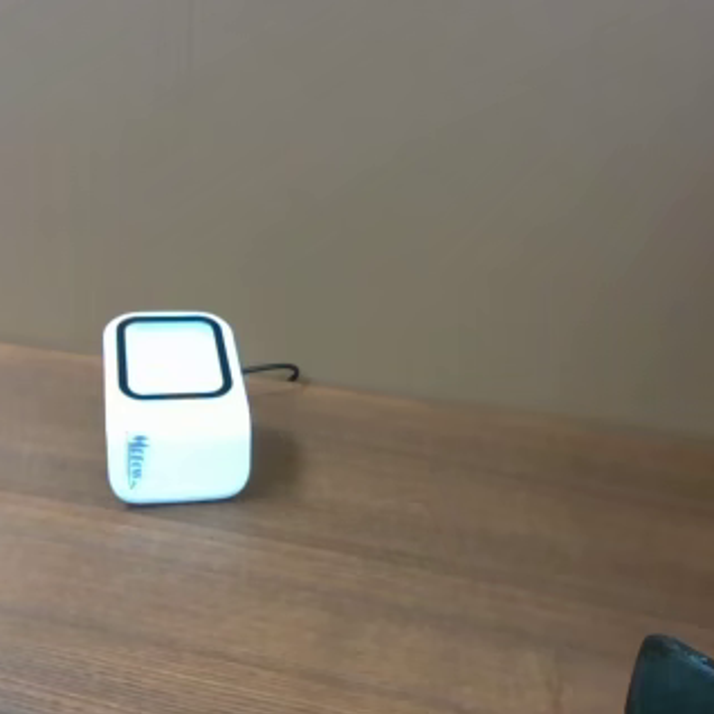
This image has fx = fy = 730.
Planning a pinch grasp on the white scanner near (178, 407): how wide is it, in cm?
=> I'd say 9 cm.
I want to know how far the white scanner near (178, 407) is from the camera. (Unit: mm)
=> Around 448 mm.
